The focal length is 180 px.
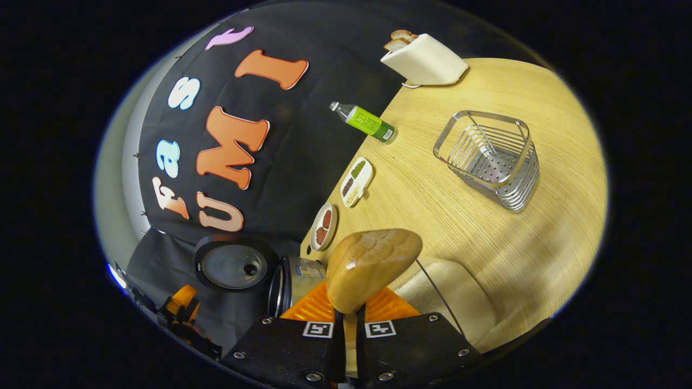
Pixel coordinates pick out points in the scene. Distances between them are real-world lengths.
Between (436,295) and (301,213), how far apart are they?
802 mm

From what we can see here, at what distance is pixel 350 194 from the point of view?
0.554 metres

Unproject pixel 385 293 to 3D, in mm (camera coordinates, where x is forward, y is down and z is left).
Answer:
(103, 76, -27)

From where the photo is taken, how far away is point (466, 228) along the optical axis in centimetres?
19.2

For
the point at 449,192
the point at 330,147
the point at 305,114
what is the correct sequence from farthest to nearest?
1. the point at 330,147
2. the point at 305,114
3. the point at 449,192

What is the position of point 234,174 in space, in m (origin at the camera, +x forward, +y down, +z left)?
(0.672, -0.125, 0.528)

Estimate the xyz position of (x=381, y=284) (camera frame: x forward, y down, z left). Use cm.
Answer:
(7.1, 4.6, -1.6)

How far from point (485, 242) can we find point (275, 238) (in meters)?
1.095

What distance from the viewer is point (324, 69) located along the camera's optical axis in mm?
484

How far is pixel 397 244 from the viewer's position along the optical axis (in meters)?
0.071

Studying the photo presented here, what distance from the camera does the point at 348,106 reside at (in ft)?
1.306

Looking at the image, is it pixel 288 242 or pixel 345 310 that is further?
pixel 288 242

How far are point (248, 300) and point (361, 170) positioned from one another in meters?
1.046

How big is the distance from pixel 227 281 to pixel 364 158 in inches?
24.78

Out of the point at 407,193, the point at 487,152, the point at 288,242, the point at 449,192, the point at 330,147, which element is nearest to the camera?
the point at 487,152

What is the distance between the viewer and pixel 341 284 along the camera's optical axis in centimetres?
7.1

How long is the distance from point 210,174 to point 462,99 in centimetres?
101.3

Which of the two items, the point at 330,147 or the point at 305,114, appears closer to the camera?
the point at 305,114

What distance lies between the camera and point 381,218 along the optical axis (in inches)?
14.93

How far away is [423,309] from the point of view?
16.5 centimetres

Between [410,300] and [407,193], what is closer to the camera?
[410,300]

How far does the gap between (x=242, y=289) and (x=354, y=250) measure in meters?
0.553

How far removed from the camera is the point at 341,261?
0.231 feet
